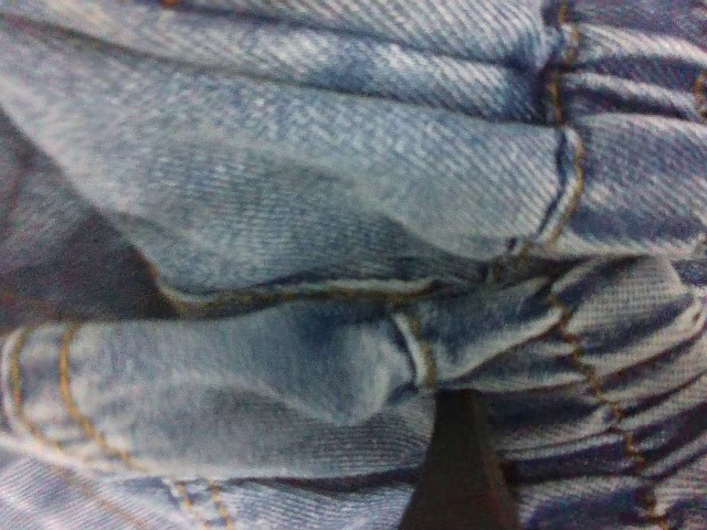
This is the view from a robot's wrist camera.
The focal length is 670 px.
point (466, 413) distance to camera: 10.8 cm.
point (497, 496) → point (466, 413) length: 2.1 cm.
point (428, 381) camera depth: 10.0 cm.
